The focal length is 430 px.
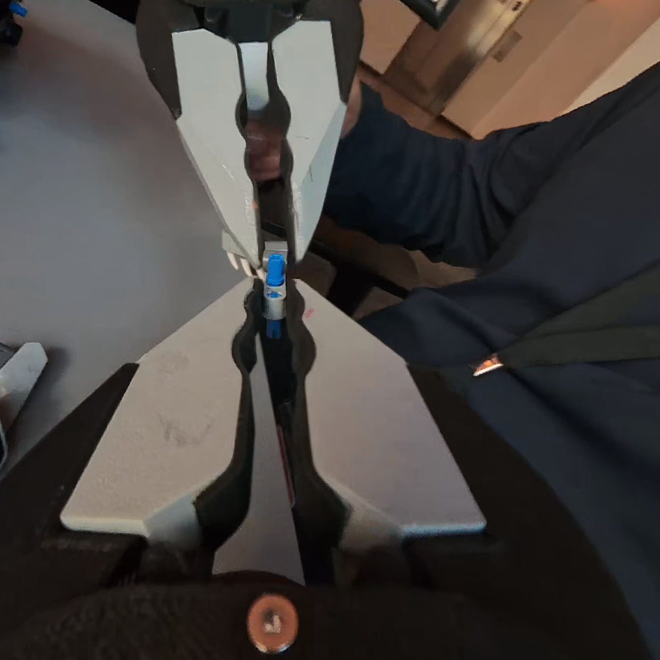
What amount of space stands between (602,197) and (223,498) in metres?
0.284

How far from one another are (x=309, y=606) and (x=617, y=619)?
0.039 m

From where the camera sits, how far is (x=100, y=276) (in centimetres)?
20.7

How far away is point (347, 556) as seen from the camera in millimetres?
74

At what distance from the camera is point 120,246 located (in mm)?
228

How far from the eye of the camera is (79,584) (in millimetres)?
53

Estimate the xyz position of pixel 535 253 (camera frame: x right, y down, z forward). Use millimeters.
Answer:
(122, -47, 282)

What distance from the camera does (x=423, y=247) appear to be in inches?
17.68

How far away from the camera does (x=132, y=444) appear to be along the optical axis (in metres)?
0.073

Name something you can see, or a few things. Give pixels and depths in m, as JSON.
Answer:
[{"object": "grey sleeve", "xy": [274, 299], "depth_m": 0.136}, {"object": "grey table", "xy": [14, 227], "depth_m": 0.192}]

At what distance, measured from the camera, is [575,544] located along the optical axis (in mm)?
67

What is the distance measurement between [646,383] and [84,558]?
0.235m

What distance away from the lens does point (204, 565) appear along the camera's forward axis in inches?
5.66

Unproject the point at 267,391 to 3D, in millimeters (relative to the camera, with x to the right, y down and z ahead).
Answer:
(-36, 33, 227)
